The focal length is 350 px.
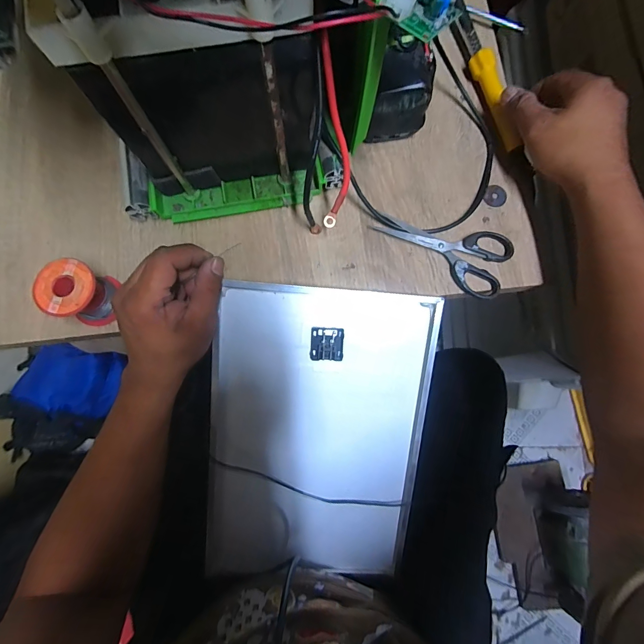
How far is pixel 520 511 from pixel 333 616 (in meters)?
0.899

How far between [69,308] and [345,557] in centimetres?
40.9

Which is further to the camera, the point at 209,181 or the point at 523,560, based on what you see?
the point at 523,560

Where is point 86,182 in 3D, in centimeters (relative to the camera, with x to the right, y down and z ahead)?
(-26.4, -15.7, 38.8)

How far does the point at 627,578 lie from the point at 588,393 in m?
0.152

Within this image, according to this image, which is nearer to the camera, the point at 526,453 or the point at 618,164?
the point at 618,164

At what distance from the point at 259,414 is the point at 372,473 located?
152 mm

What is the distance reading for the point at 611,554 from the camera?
0.221m

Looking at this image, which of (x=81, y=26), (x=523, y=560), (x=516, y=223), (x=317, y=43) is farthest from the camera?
(x=523, y=560)

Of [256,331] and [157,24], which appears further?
[256,331]

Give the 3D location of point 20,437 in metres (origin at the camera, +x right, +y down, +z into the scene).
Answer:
(-0.793, 0.304, 0.908)

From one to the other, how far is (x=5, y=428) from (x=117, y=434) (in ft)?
2.826

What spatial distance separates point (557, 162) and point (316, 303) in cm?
26.4

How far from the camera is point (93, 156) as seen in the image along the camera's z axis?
392 millimetres

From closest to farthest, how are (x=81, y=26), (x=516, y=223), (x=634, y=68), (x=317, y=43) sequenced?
(x=81, y=26), (x=317, y=43), (x=516, y=223), (x=634, y=68)

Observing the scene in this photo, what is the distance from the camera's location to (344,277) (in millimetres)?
368

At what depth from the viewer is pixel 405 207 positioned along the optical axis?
383mm

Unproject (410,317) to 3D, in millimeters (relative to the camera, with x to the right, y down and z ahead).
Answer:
(96, -4, 372)

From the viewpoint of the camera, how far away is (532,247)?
37.4 centimetres

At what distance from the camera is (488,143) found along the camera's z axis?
0.394m

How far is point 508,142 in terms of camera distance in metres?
0.386

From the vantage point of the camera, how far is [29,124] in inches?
15.51

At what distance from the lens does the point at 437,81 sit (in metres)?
0.407
